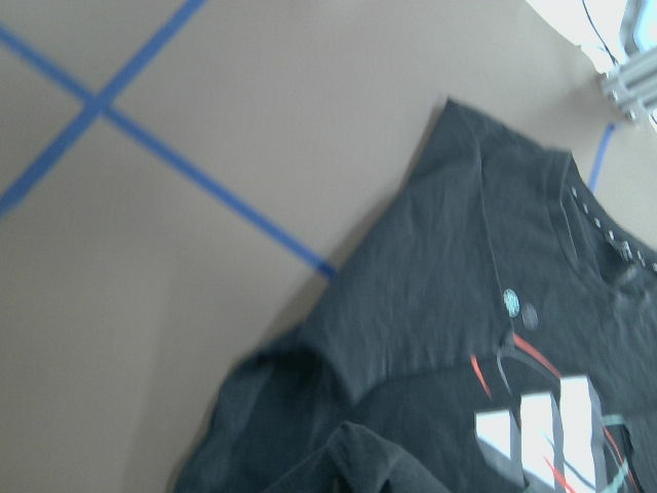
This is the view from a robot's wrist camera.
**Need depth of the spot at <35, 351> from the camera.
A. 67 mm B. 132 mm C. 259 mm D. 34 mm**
C

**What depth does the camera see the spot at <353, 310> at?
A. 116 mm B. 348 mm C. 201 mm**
B

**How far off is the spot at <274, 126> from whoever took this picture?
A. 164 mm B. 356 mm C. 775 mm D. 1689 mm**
B

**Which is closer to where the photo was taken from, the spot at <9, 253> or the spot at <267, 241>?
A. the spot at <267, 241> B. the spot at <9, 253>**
B

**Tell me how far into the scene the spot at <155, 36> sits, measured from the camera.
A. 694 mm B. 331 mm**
B

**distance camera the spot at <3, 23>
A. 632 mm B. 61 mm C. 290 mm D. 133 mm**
C

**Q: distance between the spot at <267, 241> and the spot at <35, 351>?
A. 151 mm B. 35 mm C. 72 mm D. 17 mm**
A

